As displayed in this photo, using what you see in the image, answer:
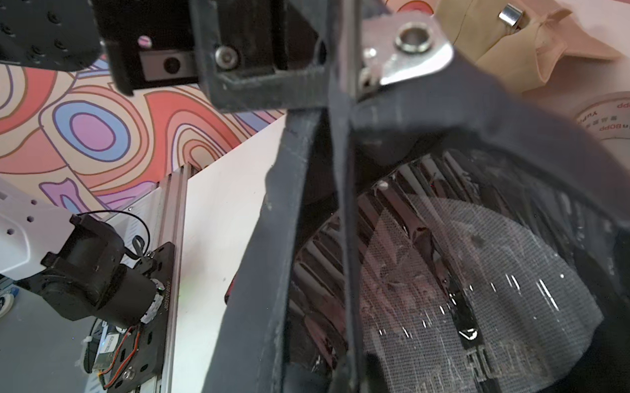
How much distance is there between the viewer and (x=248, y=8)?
0.117 meters

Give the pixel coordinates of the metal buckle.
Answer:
(410, 40)

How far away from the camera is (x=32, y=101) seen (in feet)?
2.024

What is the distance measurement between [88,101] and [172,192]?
195mm

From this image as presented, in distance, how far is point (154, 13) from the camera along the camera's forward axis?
131mm

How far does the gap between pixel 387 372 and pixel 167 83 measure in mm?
227

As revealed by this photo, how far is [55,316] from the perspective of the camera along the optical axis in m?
0.614

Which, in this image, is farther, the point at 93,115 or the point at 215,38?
the point at 93,115

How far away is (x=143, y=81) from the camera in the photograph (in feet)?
0.469

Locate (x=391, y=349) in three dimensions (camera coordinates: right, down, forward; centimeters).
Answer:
(6.0, 10.8, 25.3)

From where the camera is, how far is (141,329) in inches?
18.53

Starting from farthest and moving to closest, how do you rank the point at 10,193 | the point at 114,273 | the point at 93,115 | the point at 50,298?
the point at 93,115, the point at 114,273, the point at 50,298, the point at 10,193

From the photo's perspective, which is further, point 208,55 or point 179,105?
point 179,105

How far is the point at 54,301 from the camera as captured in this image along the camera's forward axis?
0.413 m

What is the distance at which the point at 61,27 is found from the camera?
20.0cm

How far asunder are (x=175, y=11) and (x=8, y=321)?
77.6 cm

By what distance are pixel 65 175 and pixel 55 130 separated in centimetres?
8.6

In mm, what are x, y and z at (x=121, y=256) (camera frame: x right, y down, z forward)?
(-235, 68, 457)
